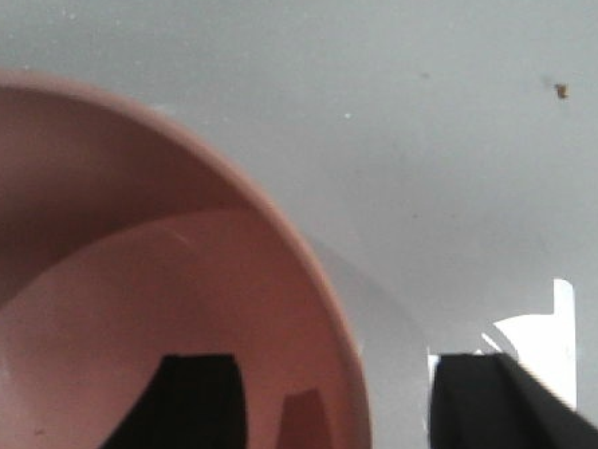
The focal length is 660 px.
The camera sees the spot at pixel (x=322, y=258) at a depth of 180 mm.
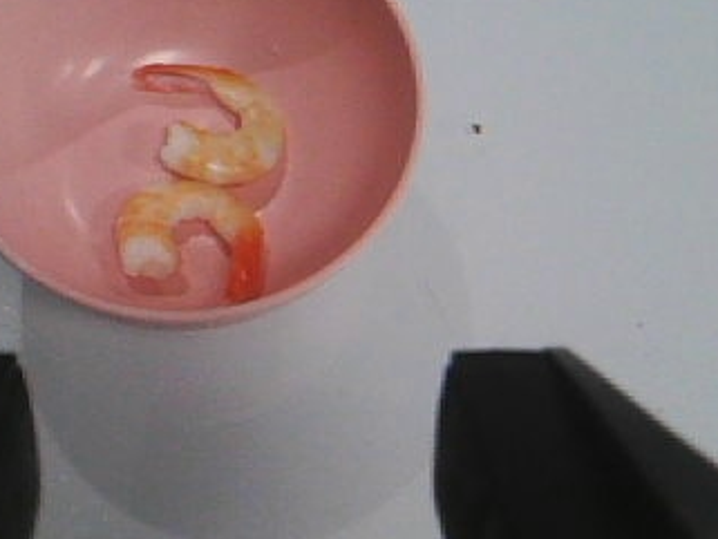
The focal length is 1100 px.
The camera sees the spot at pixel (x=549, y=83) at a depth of 382 mm.
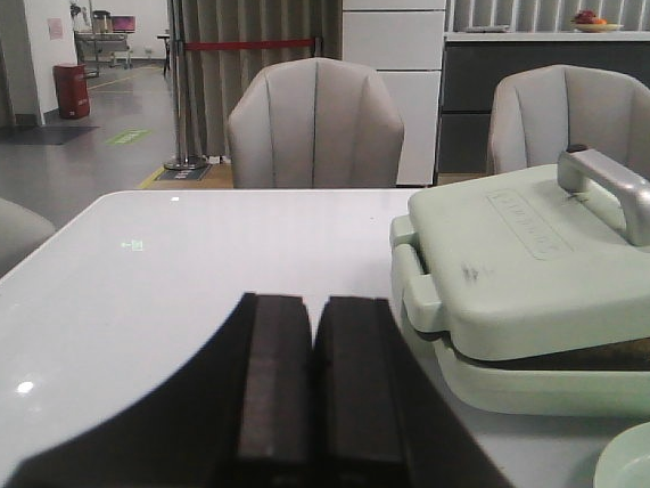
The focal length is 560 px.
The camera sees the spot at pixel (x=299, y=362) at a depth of 94 mm.
